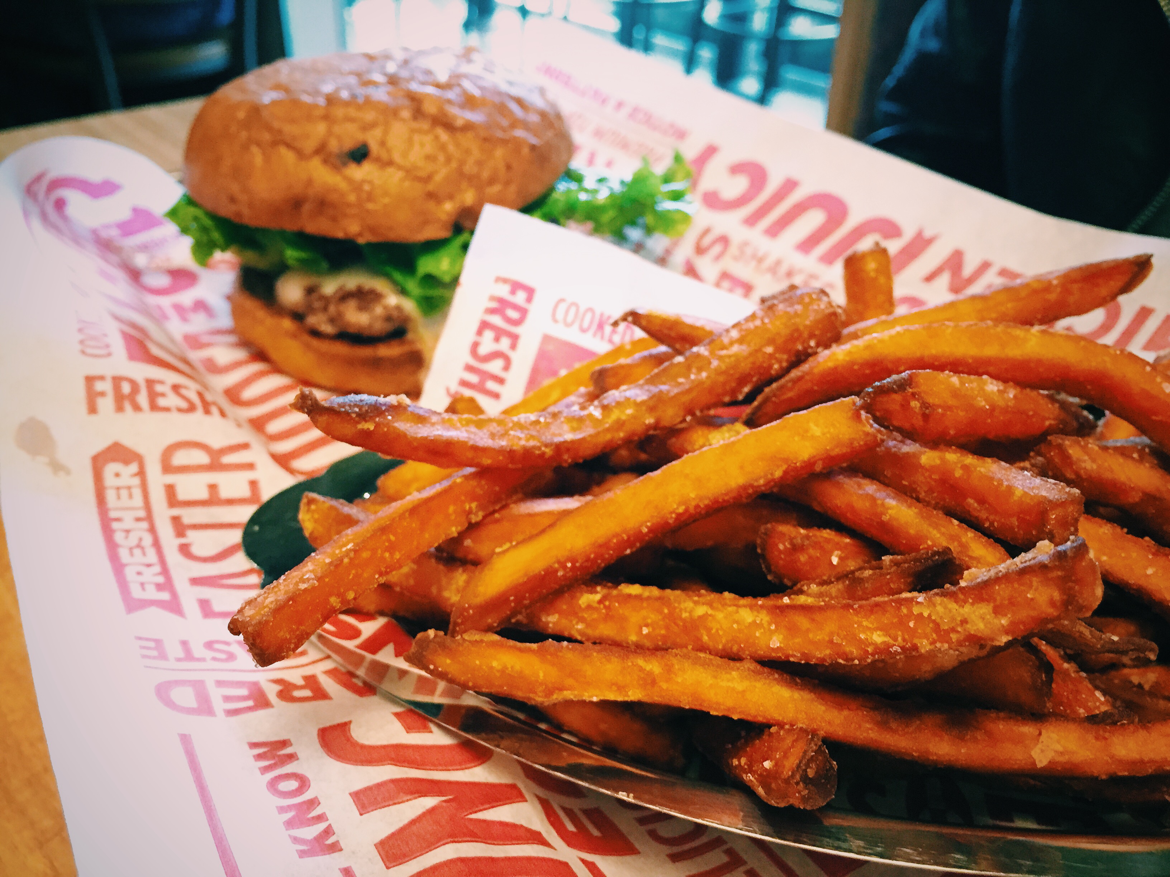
- Before the grasp: does the burger fit within a 5.4 centimeters grip aperture? (Y/N)
- N
- I'd like the distance from the camera to the burger.
- 25.1 centimeters
- What is the Euclidean distance between the bottom bun at (329, 352) and the sesame-less top bun at (373, 146)?
- 5.7 centimeters
- Range to the sweet potato fry at (849, 622)?
- 12.7 centimeters
